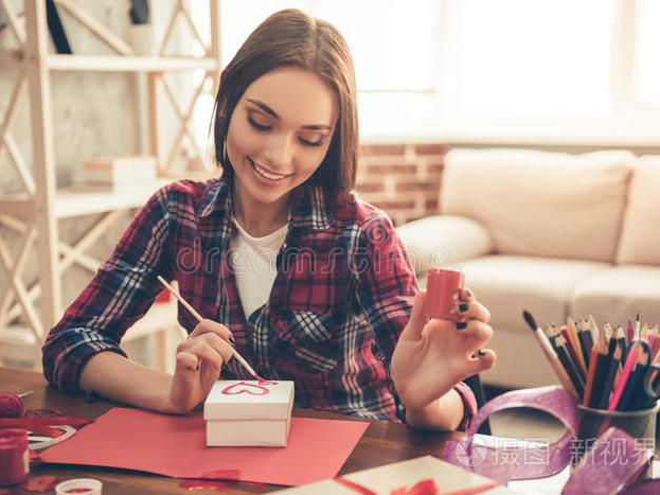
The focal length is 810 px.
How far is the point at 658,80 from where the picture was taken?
386cm

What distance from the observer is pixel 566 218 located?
3.37 meters

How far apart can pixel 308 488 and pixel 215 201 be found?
66 cm

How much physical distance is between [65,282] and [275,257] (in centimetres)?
144

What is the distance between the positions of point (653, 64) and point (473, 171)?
42.1 inches

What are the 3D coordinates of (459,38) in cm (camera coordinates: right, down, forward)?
(68, -109, 423)

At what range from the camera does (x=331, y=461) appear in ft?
2.97

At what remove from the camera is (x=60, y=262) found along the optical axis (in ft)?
7.88

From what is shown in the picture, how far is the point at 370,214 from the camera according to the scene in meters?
1.33

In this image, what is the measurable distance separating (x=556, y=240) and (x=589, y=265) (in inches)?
7.9

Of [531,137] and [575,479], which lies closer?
[575,479]

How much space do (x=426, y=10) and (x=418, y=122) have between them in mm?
573

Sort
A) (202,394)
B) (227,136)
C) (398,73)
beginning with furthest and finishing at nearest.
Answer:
(398,73) > (227,136) > (202,394)

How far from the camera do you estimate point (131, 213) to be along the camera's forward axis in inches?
111

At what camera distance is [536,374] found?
2.94 m

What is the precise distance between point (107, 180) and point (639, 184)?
6.77ft

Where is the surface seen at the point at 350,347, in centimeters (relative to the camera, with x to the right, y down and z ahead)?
(3, 16, 130)

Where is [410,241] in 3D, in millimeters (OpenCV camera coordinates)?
(320, -25, 3216)

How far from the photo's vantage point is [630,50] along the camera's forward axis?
3.88 meters

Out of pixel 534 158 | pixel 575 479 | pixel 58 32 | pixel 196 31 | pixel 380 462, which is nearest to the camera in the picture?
pixel 575 479

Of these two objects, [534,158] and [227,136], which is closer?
[227,136]

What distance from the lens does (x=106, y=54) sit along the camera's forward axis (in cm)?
264

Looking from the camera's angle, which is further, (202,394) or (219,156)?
(219,156)
